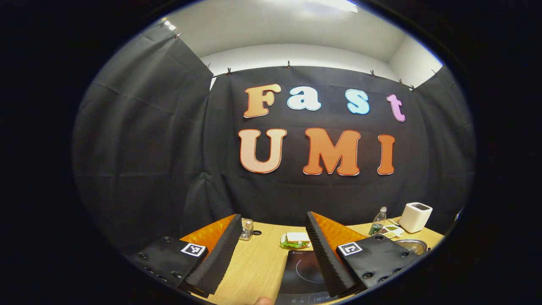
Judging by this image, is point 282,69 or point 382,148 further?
point 282,69

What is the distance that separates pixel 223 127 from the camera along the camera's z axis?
36.48 inches

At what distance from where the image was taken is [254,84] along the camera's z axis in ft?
3.041

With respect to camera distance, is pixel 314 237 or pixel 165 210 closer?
pixel 314 237

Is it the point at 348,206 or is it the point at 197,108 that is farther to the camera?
the point at 197,108

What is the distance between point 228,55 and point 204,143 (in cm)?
113.9

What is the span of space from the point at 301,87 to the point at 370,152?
68.1 centimetres

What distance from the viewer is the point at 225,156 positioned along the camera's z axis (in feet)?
3.005

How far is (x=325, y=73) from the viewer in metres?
0.806

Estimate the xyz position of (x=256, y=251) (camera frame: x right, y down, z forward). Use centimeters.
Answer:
(-6.1, 44.6, 41.3)

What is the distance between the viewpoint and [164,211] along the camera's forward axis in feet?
1.522

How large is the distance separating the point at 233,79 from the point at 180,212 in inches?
47.76

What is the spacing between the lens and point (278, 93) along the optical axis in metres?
0.868

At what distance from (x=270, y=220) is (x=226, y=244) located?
2.638 ft

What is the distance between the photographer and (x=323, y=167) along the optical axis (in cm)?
73.7

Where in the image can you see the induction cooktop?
[303, 271]

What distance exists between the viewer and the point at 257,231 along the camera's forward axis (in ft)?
1.936

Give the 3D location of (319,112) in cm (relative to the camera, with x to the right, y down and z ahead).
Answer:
(30.4, -30.1, 78.2)
